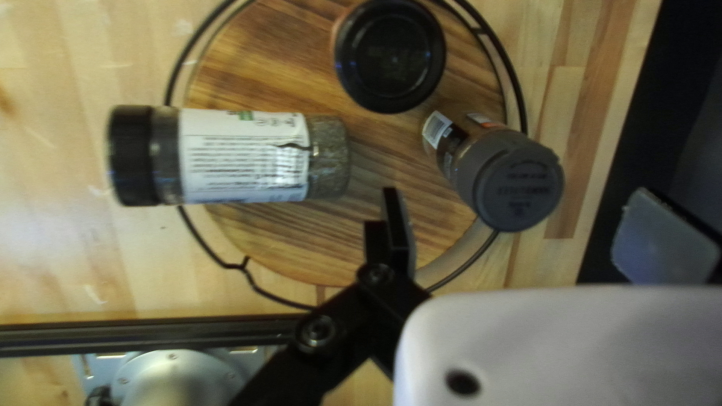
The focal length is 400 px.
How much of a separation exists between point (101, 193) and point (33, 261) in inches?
3.59

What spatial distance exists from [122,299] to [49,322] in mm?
71

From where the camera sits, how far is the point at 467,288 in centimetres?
37.2

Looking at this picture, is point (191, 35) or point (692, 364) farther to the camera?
point (191, 35)

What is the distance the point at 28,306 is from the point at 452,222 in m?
0.37

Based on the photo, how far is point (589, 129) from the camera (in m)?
0.32

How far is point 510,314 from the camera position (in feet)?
0.24

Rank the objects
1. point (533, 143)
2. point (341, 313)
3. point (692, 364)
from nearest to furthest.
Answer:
point (692, 364) < point (341, 313) < point (533, 143)

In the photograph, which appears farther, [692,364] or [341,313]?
[341,313]

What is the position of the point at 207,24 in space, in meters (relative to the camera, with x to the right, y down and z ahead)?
(-0.098, -0.115, 0.264)

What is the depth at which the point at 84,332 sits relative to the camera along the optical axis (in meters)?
0.35

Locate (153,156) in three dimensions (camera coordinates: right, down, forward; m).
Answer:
(-0.100, -0.020, 0.196)

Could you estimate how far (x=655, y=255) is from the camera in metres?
0.13

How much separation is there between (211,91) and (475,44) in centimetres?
17.4

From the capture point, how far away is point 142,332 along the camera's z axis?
35.0 centimetres

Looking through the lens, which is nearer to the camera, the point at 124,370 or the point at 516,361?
the point at 516,361

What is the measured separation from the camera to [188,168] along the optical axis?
0.20 metres

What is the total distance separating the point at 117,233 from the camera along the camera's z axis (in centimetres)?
32.3

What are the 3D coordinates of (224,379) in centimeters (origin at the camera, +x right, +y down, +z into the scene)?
(-12.2, 17.2, 37.1)

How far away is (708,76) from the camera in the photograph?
40.3 cm

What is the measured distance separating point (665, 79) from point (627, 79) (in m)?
0.18

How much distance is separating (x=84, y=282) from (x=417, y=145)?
304mm

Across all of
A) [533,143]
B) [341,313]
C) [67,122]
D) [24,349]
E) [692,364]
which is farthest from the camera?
[24,349]
